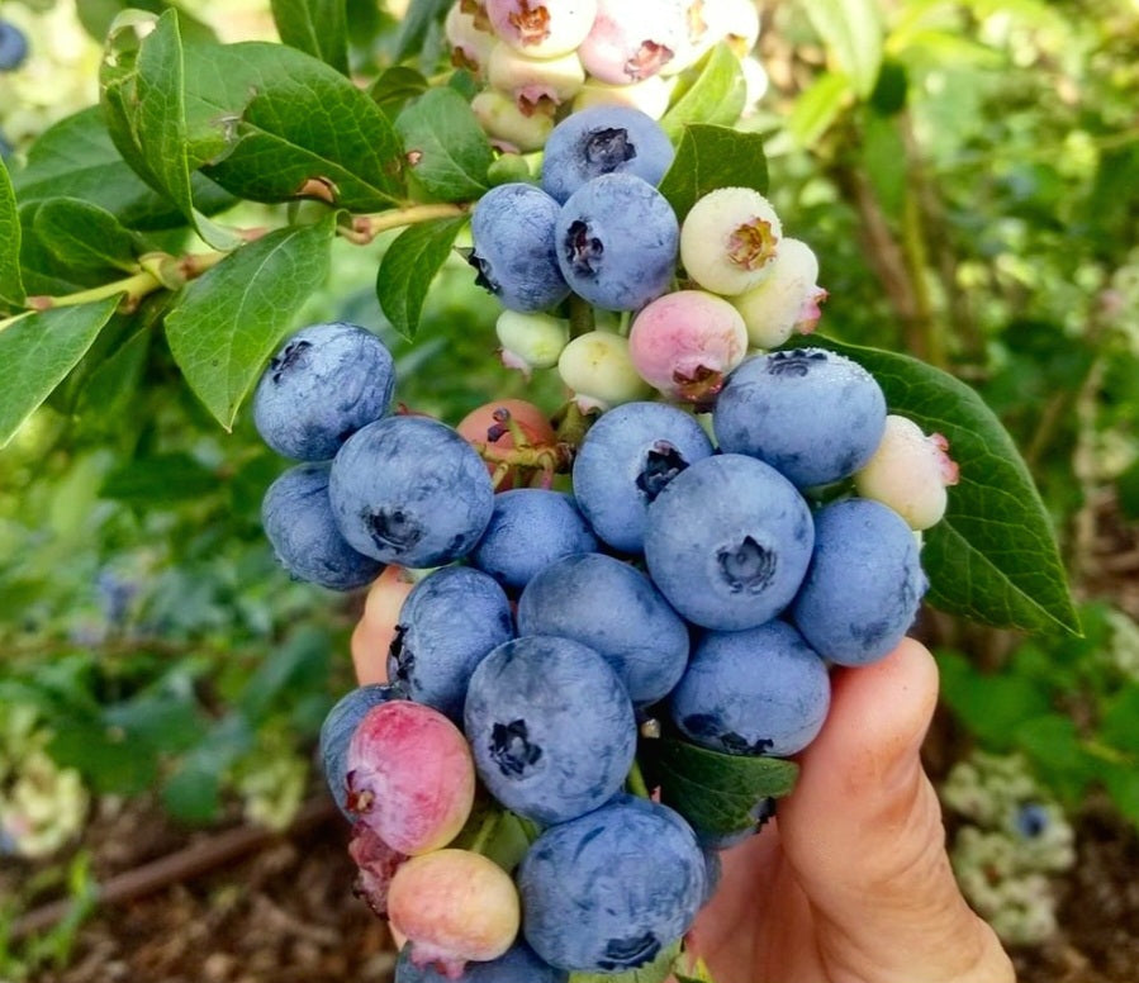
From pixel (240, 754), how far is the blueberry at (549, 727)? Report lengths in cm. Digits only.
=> 32.9
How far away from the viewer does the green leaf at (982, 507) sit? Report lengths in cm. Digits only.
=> 19.8
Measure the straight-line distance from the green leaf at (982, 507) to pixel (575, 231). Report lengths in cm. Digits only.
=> 5.9
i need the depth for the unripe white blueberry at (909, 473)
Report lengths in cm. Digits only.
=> 18.2
